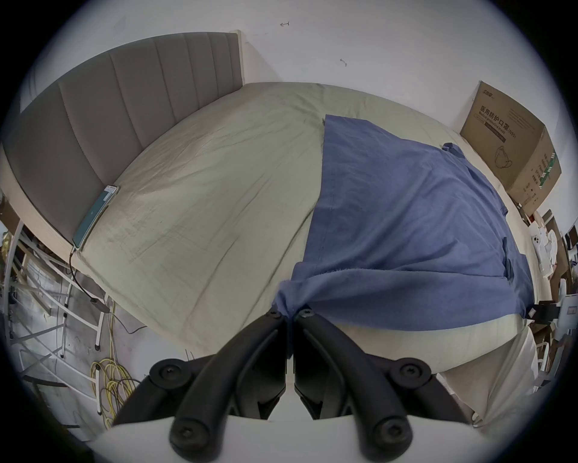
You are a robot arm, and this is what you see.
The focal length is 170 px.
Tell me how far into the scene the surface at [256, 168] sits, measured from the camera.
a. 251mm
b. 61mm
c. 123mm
a

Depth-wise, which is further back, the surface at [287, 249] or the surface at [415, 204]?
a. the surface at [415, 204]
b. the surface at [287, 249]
a

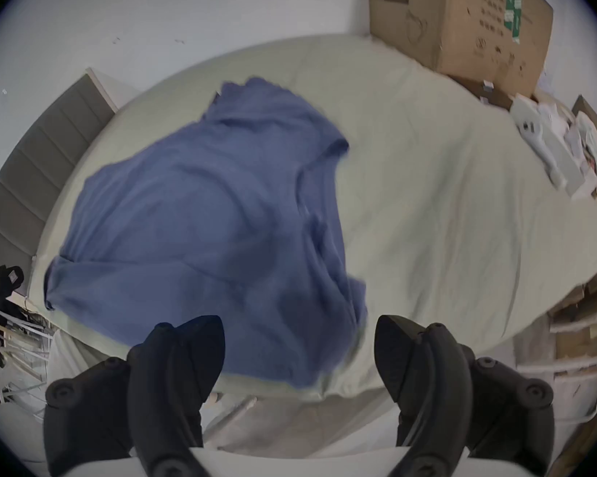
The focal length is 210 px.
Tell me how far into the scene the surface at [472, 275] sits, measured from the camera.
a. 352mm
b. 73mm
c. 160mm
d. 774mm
c

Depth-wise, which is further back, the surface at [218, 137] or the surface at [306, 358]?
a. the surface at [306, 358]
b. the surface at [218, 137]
b

